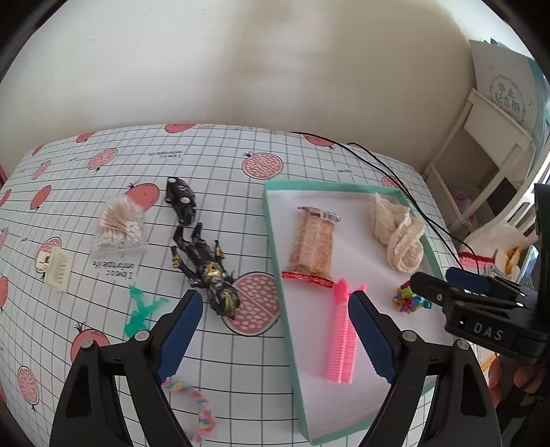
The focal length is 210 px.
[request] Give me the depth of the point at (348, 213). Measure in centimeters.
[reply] I'd say 29.0 centimeters.
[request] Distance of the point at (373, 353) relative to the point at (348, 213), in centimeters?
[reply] Roughly 24.0 centimeters.
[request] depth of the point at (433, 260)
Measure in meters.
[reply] About 0.240 meters from the camera.
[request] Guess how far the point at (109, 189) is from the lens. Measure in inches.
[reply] I'd estimate 10.1 inches.
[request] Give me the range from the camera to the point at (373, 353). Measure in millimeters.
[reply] Roughly 76 millimeters from the viewpoint.
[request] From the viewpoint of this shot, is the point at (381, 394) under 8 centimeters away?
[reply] No.
